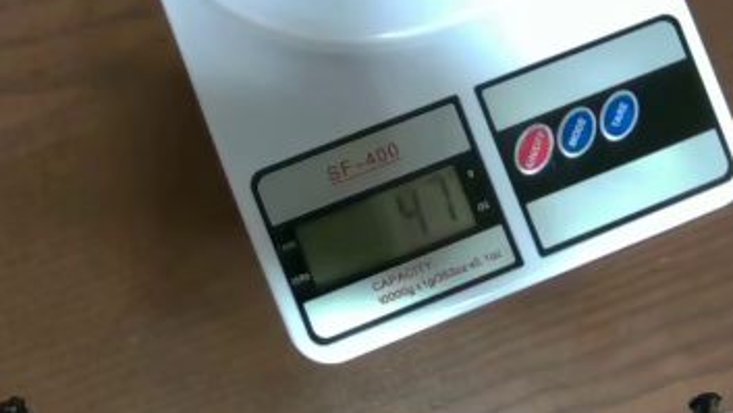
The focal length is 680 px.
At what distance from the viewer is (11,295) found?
0.215 metres

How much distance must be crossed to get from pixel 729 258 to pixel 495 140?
90 mm

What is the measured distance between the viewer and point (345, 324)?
0.659 ft

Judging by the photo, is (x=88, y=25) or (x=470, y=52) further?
(x=88, y=25)

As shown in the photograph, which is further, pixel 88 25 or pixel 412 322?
pixel 88 25

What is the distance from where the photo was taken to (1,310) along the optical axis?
214 millimetres

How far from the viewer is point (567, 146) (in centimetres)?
20.8

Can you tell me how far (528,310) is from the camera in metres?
0.218

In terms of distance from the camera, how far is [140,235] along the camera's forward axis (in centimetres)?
21.8

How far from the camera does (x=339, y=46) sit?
0.666 feet

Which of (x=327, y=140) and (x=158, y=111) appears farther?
(x=158, y=111)

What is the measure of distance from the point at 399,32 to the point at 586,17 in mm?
59

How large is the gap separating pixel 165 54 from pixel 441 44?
0.093 metres

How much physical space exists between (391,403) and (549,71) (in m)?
0.115

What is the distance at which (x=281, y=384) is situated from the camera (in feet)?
0.696

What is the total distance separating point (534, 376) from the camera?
21.4cm

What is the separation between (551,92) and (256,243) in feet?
0.333

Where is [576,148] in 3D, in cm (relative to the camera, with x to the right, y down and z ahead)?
(6.5, -1.8, 20.8)

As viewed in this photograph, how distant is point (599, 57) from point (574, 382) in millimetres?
103

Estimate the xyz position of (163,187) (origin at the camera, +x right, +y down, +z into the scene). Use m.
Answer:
(-0.066, -0.006, 0.221)

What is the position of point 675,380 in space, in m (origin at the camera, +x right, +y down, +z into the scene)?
(0.100, 0.056, 0.214)
